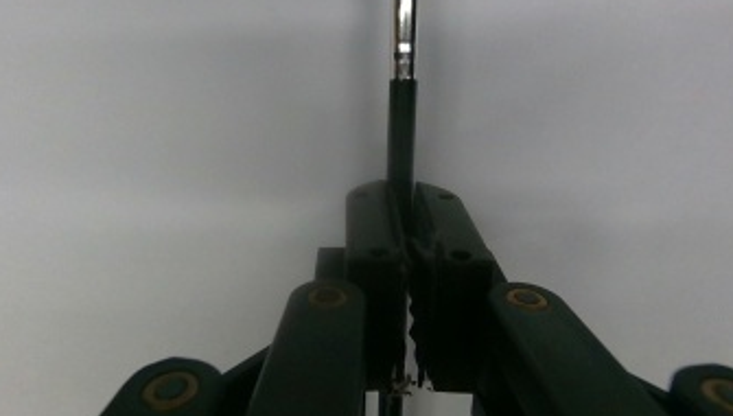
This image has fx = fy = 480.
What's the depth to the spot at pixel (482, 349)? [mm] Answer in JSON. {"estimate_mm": 75}
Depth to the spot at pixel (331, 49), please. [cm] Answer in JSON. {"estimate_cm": 11}
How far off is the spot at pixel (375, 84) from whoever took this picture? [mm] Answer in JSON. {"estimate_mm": 114}
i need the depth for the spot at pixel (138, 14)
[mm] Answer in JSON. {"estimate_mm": 111}
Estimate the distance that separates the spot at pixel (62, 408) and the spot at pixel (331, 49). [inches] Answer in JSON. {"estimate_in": 5}
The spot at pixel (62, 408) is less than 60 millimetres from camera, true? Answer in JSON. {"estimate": false}
